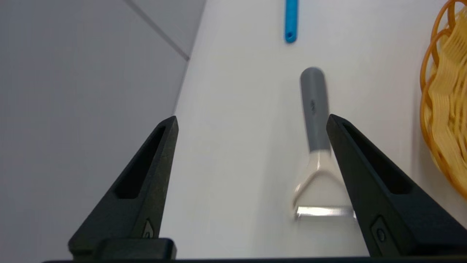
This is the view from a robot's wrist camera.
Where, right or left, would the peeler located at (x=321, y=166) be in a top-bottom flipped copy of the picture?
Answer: right
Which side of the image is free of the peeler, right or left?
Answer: left
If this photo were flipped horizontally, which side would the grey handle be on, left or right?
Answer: left
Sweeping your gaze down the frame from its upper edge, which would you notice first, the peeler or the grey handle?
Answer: the grey handle
